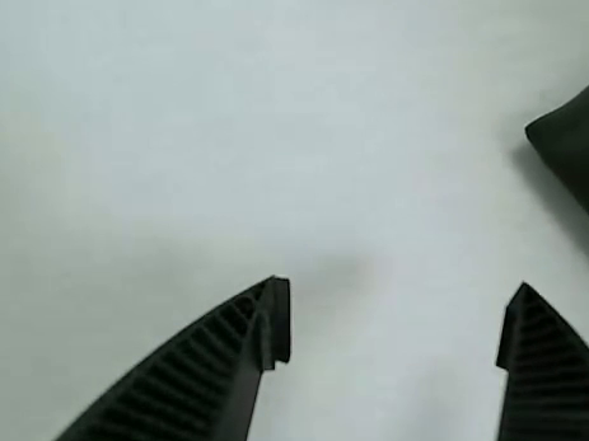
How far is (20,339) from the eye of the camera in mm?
196

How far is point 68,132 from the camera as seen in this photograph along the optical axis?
18.1 centimetres

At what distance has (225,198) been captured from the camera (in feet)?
0.578

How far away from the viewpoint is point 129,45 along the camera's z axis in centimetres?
17.3

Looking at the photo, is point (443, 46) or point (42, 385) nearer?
point (443, 46)

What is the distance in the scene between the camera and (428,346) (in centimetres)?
17.3

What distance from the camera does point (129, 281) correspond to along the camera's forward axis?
0.610ft

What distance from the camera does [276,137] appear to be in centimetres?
17.1

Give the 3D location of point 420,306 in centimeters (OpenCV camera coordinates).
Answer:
(3.8, 2.6, 17.1)

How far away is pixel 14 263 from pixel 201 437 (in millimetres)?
131

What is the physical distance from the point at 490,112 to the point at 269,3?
7.0cm

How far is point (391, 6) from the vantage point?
0.159 m

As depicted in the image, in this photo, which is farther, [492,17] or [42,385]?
[42,385]

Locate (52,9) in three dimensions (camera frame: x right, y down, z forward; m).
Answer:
(-0.073, -0.064, 0.176)

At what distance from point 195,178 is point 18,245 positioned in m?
0.064

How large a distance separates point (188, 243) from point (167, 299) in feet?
0.065

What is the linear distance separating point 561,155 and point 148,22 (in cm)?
12.4

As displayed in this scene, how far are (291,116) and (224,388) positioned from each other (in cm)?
9.3

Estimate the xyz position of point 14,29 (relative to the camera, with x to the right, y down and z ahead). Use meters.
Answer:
(-0.085, -0.058, 0.179)

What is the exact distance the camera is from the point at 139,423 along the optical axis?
0.088 meters
